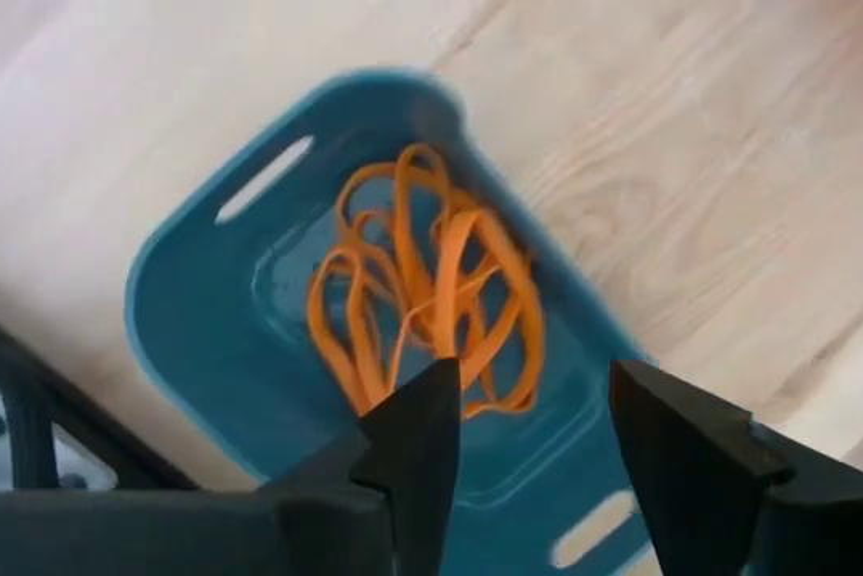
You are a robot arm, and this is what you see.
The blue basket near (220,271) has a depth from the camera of 16.1 cm.
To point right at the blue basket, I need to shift 9.2 cm left and 0.7 cm up.
